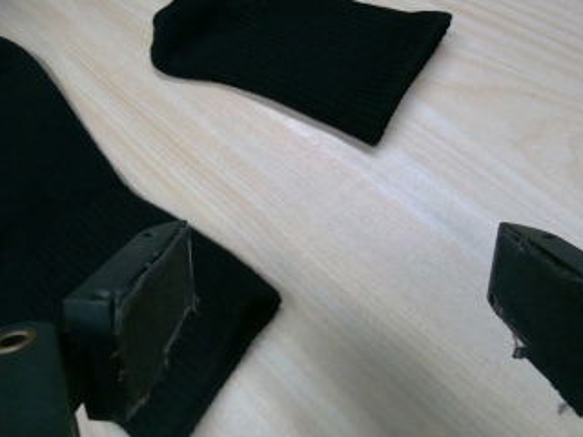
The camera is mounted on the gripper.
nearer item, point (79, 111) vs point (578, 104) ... point (578, 104)
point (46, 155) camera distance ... 7.8 in
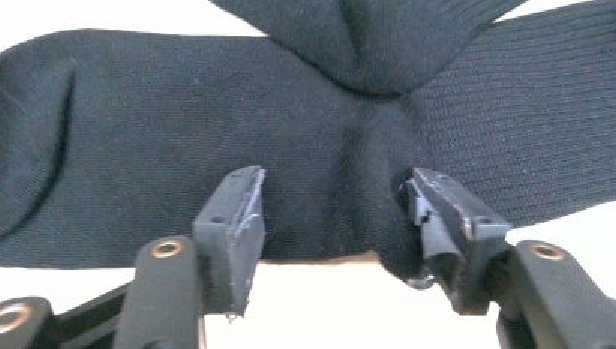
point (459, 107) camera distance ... 3.8 in
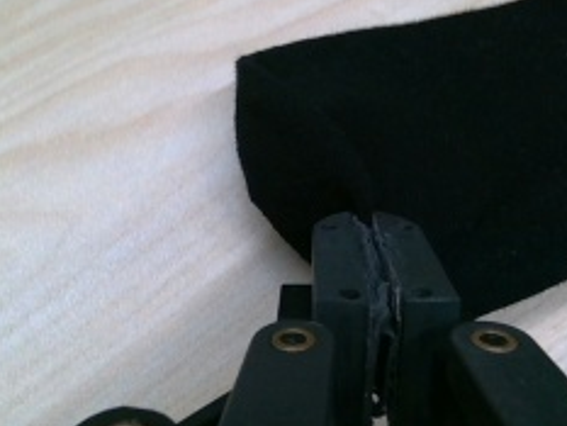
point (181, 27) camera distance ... 5.7 in
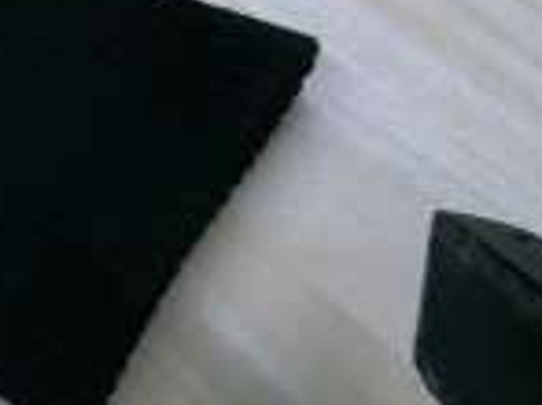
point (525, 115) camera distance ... 5.6 in
